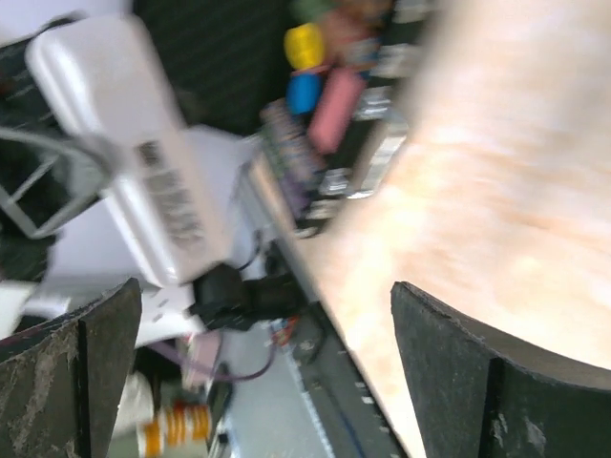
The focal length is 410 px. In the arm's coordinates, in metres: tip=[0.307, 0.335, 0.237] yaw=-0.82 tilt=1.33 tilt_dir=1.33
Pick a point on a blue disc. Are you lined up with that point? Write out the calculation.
Blue disc: at (305, 83)
Going straight down, the gripper lands at: (605, 281)
Error right in the picture ≈ -0.300 m
Error up in the picture ≈ 0.234 m
Picture right, in the arm's axes = (cos(yaw), sin(yaw)) = (cos(-0.82), sin(-0.82)) = (0.682, -0.731)
Picture up, in the arm's axes = (-sin(yaw), cos(yaw)) = (0.731, 0.682)
Move = error right × picture right + error up × picture up = -0.300 × (0.682, -0.731) + 0.234 × (0.731, 0.682) = (-0.034, 0.379) m
Goal = tip + move = (0.307, 0.335) + (-0.034, 0.379) = (0.273, 0.714) m
Distance to move = √((-0.034)² + 0.379²) = 0.381 m
Lined up (within 0.02 m)? 0.381 ≥ 0.02, so no
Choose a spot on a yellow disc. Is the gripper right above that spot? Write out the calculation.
Yellow disc: at (303, 37)
Going straight down, the gripper lands at: (605, 281)
Error right in the picture ≈ -0.274 m
Error up in the picture ≈ 0.278 m
Picture right, in the arm's axes = (cos(yaw), sin(yaw)) = (cos(-0.82), sin(-0.82)) = (0.682, -0.731)
Picture up, in the arm's axes = (-sin(yaw), cos(yaw)) = (0.731, 0.682)
Move = error right × picture right + error up × picture up = -0.274 × (0.682, -0.731) + 0.278 × (0.731, 0.682) = (0.016, 0.390) m
Goal = tip + move = (0.307, 0.335) + (0.016, 0.390) = (0.323, 0.725) m
Distance to move = √(0.016² + 0.390²) = 0.390 m
Lined up (within 0.02 m)? 0.390 ≥ 0.02, so no
